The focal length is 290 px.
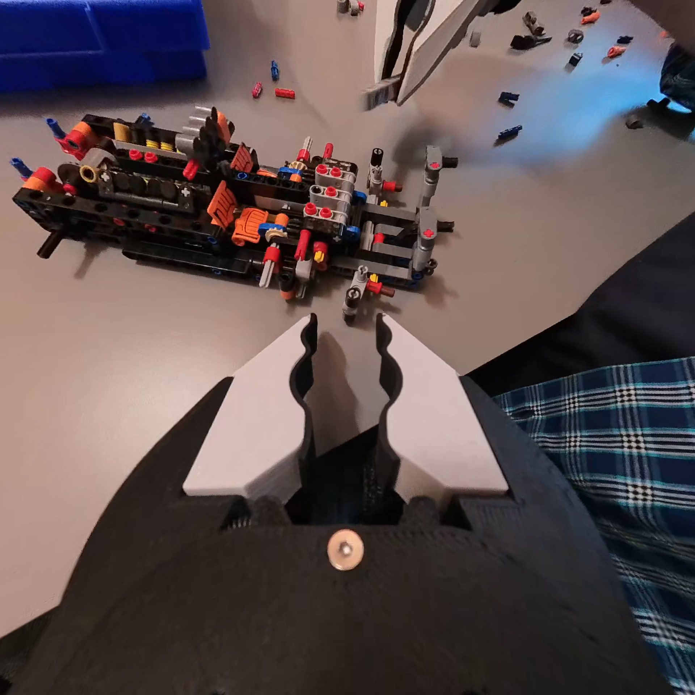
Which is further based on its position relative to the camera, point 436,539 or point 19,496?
point 19,496

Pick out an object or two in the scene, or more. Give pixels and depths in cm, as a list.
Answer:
- long black Lego Technic chassis [170,219]: 15.2 cm
- blue bin [94,37]: 18.2 cm

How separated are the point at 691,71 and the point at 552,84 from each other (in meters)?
0.100

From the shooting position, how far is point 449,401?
84mm

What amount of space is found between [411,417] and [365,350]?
0.088 m

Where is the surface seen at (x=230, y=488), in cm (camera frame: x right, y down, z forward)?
(-2.5, 3.0, 6.2)

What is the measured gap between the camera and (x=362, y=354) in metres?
0.164

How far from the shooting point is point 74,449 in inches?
5.20

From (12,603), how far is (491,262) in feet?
0.942

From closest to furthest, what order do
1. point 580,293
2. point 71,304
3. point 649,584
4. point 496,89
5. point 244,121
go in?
1. point 649,584
2. point 71,304
3. point 580,293
4. point 244,121
5. point 496,89

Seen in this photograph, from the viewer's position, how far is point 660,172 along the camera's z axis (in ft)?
0.827

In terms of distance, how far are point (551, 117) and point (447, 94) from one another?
0.320 ft

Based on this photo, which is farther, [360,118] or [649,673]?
[360,118]

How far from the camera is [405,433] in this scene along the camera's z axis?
74 millimetres

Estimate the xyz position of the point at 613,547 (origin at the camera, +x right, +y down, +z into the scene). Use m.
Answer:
(0.108, 0.081, 0.119)

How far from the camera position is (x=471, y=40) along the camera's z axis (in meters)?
0.293

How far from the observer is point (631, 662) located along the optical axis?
41 millimetres

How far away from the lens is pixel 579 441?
0.424ft
